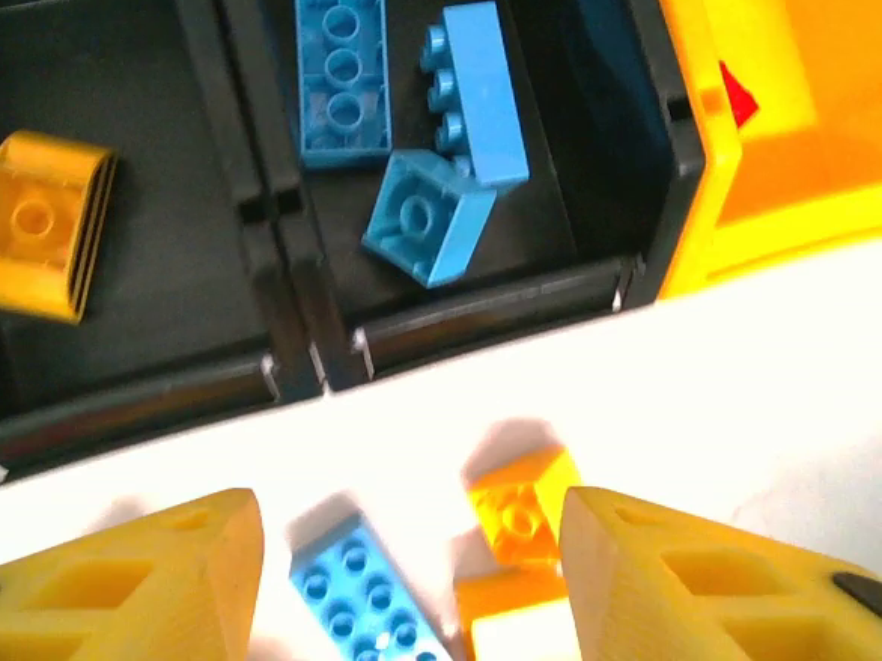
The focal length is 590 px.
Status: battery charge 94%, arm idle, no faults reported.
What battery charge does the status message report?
94%

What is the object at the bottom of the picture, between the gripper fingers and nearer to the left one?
A blue toy brick

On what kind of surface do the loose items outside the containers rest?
They rest on a plain white surface.

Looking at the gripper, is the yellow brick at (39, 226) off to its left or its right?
left

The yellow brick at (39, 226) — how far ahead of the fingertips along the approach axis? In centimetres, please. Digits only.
11.8

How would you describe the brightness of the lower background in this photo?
Very bright and overexposed

